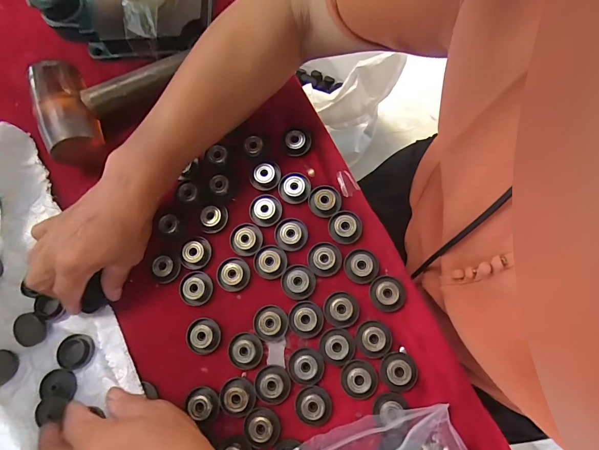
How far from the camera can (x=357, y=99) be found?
65.4 centimetres

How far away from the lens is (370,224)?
1.149 feet

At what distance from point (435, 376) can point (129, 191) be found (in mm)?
310

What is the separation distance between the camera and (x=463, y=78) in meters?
0.235

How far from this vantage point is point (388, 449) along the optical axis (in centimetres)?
29.4

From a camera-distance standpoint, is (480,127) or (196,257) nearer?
(480,127)

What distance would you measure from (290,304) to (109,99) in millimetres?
282

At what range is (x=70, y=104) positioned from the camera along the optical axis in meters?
0.342

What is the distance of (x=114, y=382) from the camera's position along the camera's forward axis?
1.047 ft

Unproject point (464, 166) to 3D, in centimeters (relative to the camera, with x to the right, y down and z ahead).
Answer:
(13.4, -4.8, 27.8)

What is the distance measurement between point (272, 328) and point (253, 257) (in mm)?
72

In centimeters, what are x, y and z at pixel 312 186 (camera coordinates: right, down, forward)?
(1.4, -4.0, 35.7)

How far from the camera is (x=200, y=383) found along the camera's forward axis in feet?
1.063

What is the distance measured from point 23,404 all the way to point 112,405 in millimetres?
128

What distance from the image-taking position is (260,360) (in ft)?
1.059

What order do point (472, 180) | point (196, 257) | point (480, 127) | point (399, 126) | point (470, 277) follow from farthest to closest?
1. point (399, 126)
2. point (196, 257)
3. point (470, 277)
4. point (472, 180)
5. point (480, 127)

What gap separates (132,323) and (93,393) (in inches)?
2.72

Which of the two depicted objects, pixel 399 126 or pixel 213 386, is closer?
pixel 213 386

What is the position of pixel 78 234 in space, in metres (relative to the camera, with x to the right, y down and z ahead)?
(-0.180, 0.008, 0.278)

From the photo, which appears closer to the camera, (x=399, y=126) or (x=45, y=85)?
(x=45, y=85)

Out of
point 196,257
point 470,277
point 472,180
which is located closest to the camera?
point 472,180

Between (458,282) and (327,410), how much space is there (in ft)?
0.553

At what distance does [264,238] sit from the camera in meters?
0.347
